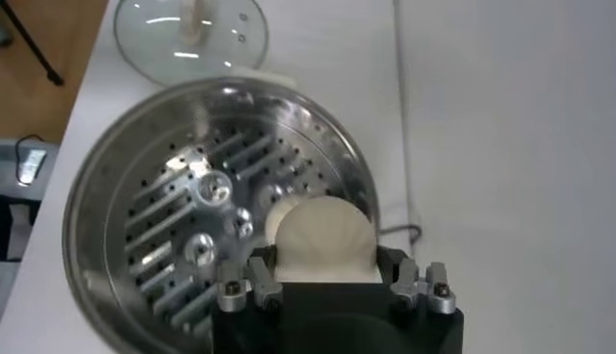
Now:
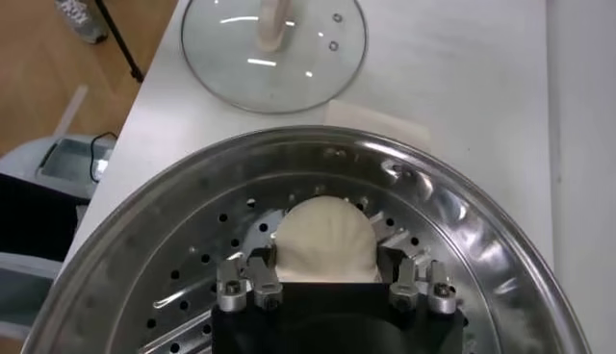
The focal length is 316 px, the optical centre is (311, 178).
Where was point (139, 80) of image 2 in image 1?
[57, 83]
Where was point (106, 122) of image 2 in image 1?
[26, 126]
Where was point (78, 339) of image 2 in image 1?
[93, 211]
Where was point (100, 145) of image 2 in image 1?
[25, 146]
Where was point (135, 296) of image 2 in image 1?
[120, 198]
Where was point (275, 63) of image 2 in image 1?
[197, 55]
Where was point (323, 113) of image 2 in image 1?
hidden
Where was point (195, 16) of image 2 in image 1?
[125, 19]
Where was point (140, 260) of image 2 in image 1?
[121, 173]
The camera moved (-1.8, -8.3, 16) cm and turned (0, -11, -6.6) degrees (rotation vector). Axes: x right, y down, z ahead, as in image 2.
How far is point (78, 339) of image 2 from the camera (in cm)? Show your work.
Same point in image 1: (93, 211)
Lens distortion: small
Without the rotation = (93, 211) rotated by (0, 11, 6.6) degrees = (171, 188)
Parallax in y = 188 - 339 = -151 px
Pixels from centre = 188 - 178 = 10 px
Depth = (focal length * move down - pixels from centre * move ahead) / parallax = (316 * (-8.3) - 10 * 16) / (-151) = (-2622.8 - 160) / (-151) = -2782.8 / (-151) = 18.4 cm
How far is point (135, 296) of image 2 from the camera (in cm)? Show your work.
Same point in image 1: (120, 198)
Lens distortion: small
Without the rotation = (120, 198) rotated by (0, 11, 6.6) degrees = (194, 179)
Parallax in y = 179 - 296 = -117 px
Pixels from centre = 179 - 178 = 1 px
Depth = (focal length * move down - pixels from centre * move ahead) / parallax = (316 * (-8.3) - 1 * 16) / (-117) = (-2622.8 - 16) / (-117) = -2638.8 / (-117) = 22.6 cm
